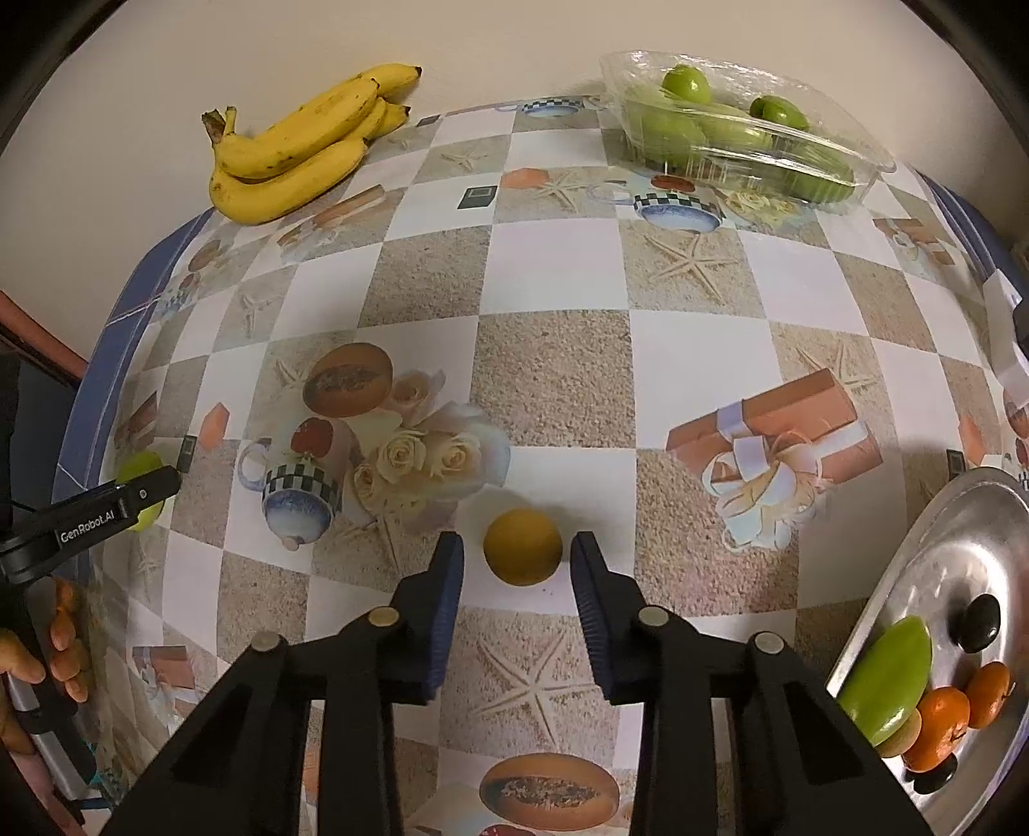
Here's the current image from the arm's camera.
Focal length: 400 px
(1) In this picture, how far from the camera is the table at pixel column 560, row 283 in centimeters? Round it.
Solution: 17
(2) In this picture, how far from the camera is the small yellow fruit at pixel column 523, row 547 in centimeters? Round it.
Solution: 12
